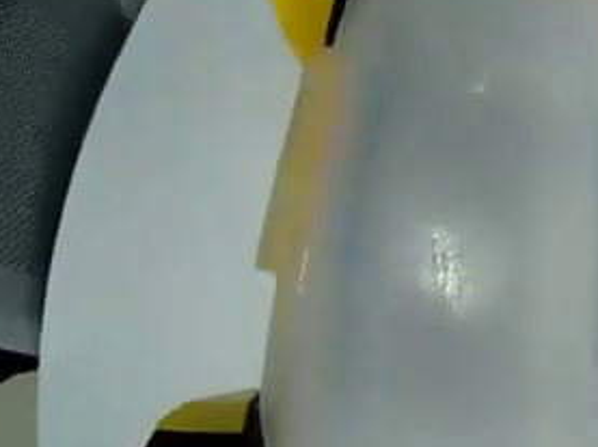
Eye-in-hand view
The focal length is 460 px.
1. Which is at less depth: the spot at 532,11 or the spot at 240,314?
spot at 532,11
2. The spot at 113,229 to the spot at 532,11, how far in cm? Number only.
20.3
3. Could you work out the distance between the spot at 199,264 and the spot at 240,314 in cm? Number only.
2.9
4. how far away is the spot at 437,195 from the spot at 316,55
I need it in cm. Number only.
5.8
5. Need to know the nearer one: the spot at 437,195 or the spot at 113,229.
spot at 437,195
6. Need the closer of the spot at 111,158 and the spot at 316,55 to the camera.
spot at 316,55
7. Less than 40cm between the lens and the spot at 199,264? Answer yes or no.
Yes
